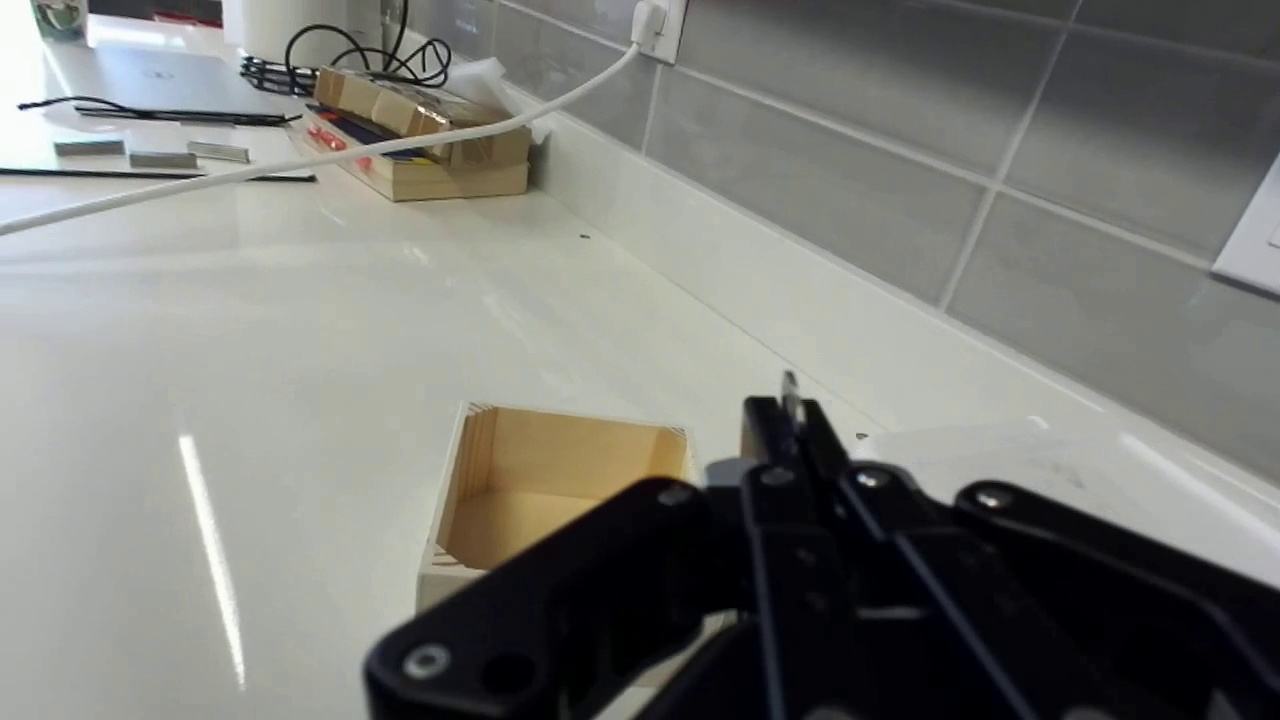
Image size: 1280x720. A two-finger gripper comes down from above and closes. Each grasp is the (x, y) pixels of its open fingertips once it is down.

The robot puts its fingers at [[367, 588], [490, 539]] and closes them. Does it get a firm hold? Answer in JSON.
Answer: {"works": true}

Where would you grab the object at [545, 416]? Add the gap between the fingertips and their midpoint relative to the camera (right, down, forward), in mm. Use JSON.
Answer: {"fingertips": [[417, 503], [474, 514]], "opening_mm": 29, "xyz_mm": [-100, 74, 370]}

